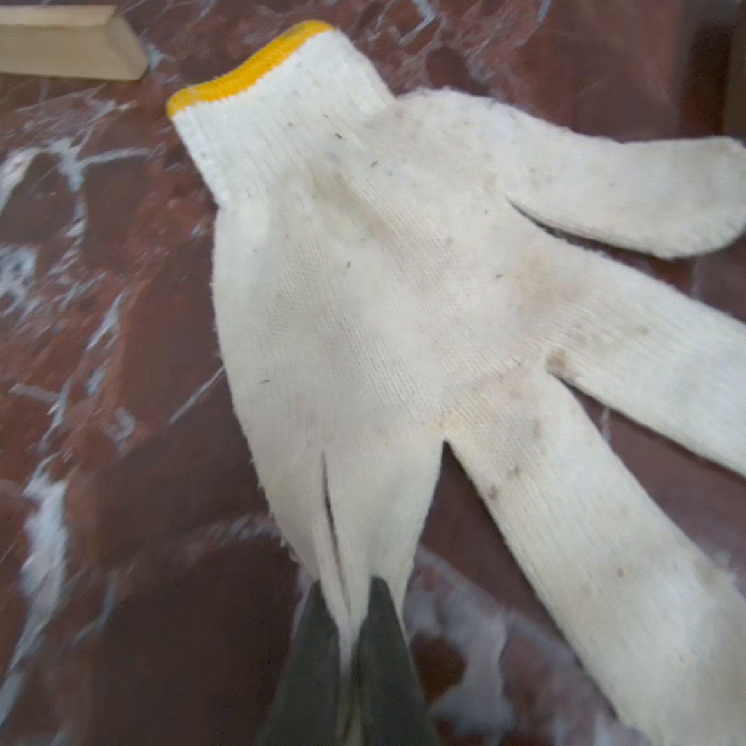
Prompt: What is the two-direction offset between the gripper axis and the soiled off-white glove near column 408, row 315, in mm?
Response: right: 15mm, up: 43mm

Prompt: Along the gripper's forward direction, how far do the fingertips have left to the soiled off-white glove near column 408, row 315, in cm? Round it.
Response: 5cm

